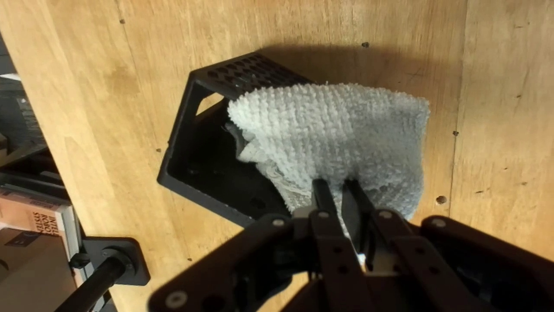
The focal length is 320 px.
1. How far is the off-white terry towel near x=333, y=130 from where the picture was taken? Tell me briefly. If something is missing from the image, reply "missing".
16.1 centimeters from the camera.
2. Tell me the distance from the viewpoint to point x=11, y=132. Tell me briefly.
155.5 centimeters or so.
